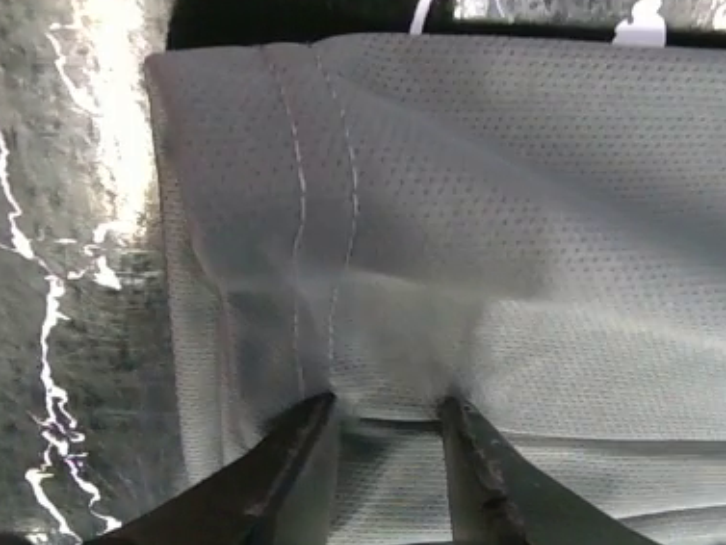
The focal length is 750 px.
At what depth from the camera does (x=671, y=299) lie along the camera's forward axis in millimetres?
123

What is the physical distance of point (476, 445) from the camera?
4.35 inches

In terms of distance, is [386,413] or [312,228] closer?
[312,228]

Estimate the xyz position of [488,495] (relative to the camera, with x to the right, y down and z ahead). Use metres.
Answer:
(0.015, 0.027, 0.090)

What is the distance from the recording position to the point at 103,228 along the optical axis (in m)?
0.124

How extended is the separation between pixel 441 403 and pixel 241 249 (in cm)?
5.0

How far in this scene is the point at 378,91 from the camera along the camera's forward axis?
0.110 meters

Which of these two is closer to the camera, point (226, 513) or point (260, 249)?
point (226, 513)

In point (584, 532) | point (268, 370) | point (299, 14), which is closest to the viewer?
point (584, 532)

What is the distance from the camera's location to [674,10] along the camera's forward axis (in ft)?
0.361

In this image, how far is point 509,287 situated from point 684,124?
0.037m

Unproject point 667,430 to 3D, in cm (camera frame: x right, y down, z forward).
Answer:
(6.3, 3.3, 15.0)

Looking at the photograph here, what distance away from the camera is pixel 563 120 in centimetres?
11.4

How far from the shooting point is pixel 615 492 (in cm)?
16.0

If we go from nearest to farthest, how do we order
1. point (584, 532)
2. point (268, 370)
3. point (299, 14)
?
point (584, 532) → point (299, 14) → point (268, 370)

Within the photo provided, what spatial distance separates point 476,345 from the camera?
0.133m

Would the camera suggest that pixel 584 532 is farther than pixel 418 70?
No

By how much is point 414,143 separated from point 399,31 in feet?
0.052

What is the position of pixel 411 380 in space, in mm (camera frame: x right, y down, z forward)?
(9, 20, 138)

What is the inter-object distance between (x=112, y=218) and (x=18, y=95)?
23mm

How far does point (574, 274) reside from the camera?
0.119 metres

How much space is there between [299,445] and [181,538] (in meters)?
0.036

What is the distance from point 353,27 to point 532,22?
26 millimetres
